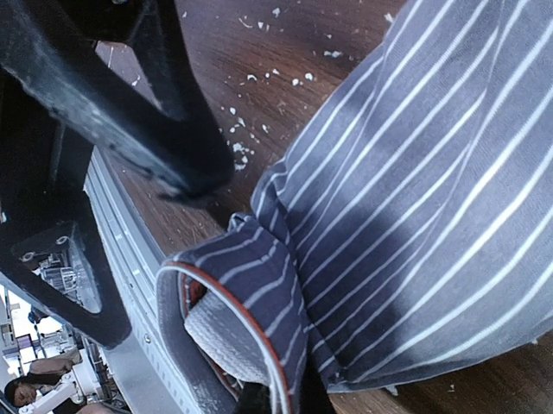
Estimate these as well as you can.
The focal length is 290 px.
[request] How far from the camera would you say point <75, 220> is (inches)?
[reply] 5 inches
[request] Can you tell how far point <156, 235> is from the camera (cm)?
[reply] 20 centimeters
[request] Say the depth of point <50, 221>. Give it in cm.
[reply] 11 centimeters
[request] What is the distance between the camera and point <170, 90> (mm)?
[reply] 58 millimeters
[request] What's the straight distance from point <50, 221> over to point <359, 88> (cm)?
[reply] 14 centimeters
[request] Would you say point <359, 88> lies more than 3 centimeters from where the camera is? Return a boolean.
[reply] true
